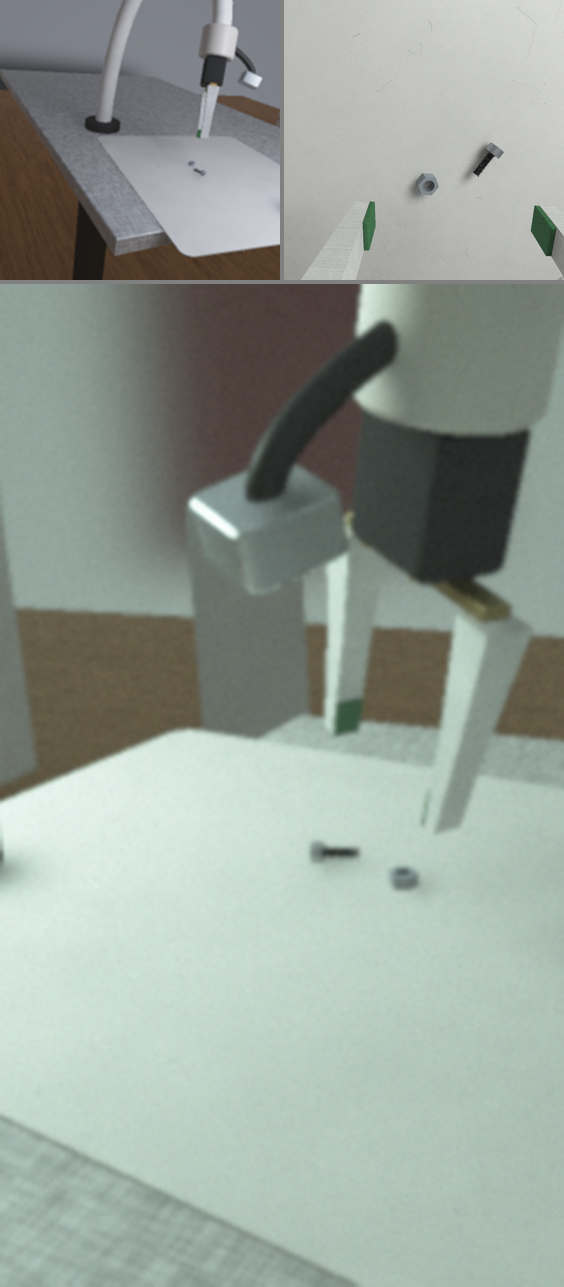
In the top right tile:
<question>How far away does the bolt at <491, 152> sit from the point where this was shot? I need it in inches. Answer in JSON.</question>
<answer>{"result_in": 7.6}</answer>
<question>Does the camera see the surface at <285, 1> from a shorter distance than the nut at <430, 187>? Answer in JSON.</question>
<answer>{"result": true}</answer>
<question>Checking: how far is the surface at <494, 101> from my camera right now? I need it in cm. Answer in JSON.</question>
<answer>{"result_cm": 19.4}</answer>
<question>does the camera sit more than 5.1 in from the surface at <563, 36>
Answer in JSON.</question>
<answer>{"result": true}</answer>
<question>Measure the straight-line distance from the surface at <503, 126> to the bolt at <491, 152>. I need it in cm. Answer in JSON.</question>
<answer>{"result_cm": 2.2}</answer>
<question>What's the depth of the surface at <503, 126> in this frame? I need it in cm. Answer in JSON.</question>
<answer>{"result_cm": 20.1}</answer>
